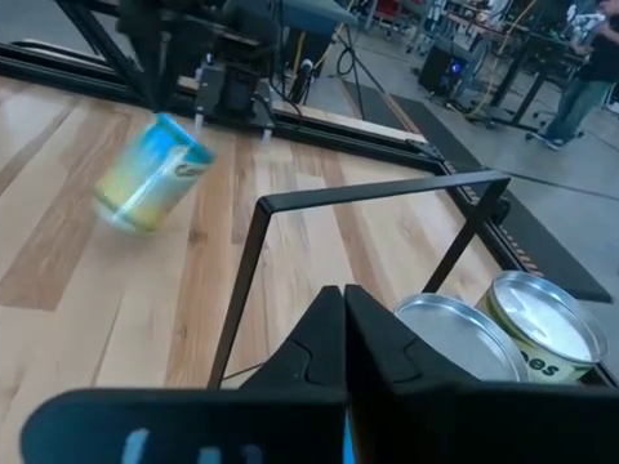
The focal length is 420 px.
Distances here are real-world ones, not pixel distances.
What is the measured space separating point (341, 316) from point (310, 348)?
1.7cm

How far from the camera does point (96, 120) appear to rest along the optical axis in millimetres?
550

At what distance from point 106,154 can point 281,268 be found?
26.1 cm

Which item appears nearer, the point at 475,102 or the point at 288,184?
the point at 288,184

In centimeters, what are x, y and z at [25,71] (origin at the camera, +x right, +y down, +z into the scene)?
(-40.2, -22.7, 57.2)

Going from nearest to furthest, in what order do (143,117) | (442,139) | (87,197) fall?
(87,197) → (143,117) → (442,139)

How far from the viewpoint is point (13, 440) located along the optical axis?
0.035 metres

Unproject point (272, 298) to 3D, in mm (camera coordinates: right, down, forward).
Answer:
(-34, 61, 384)

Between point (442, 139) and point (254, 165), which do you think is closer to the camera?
point (254, 165)

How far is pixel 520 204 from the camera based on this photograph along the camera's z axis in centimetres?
322.5

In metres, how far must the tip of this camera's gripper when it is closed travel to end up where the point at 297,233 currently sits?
0.370

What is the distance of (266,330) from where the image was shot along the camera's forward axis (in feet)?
1.148

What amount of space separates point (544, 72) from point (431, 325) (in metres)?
5.101

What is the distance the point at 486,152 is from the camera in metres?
3.779

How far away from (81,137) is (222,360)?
0.408 metres

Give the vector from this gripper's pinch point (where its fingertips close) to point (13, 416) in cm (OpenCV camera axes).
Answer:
(-18.0, 8.8, 12.5)

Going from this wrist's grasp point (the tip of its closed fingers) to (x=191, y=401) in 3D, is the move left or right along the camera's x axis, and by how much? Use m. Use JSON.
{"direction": "left", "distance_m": 0.016}

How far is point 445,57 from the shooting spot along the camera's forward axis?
468.6cm

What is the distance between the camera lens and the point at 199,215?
1.476 ft

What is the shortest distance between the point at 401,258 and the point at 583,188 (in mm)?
4090

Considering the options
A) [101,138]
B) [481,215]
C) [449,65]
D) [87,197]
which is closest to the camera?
[481,215]

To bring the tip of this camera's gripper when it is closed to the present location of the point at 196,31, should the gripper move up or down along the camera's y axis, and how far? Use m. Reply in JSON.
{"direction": "up", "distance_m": 0.190}

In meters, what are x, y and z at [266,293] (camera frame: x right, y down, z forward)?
(-0.040, 0.057, 0.386)

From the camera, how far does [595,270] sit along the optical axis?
2707 mm

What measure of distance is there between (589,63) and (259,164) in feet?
15.405

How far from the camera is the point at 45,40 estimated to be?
26.13 inches
